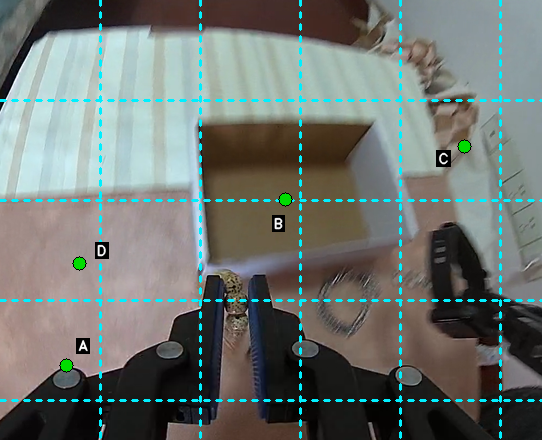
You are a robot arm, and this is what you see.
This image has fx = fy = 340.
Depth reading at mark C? 72.9 cm
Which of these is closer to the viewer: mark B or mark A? mark A
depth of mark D 26.3 cm
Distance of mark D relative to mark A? 9.5 cm
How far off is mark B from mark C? 64.0 cm
